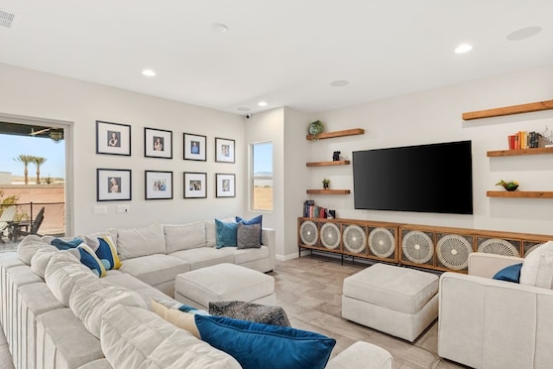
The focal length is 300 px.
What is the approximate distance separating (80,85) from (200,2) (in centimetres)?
253

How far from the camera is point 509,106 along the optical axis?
375cm

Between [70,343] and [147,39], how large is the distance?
8.82ft

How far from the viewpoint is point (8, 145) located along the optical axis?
11.5ft

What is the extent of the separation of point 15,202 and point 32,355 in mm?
2917

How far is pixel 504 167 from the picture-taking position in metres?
3.83

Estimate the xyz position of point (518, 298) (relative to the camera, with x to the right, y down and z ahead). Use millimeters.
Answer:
(1528, 716, 1904)

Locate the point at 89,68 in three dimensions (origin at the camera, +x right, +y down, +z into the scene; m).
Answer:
(-2.21, -1.36, 3.55)

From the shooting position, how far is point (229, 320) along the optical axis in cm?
111

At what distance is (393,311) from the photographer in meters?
2.56

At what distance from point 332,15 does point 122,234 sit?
333 centimetres

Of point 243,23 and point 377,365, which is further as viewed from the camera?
point 243,23

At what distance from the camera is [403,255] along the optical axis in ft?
14.1

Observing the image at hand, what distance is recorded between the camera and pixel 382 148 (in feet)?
16.1

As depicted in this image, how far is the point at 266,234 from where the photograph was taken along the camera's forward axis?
452cm

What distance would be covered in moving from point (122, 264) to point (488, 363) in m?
3.41

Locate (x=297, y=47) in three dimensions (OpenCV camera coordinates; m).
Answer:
(0.22, -1.39, 3.06)

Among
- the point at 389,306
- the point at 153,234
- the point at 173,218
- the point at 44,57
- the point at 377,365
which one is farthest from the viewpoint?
the point at 173,218

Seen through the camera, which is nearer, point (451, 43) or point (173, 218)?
point (451, 43)

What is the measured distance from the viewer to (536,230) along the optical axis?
3601mm

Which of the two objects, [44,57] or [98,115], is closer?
[44,57]

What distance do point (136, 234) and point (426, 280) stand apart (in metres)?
3.34

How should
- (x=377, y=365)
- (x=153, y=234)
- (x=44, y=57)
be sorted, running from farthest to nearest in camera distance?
(x=153, y=234) > (x=44, y=57) > (x=377, y=365)
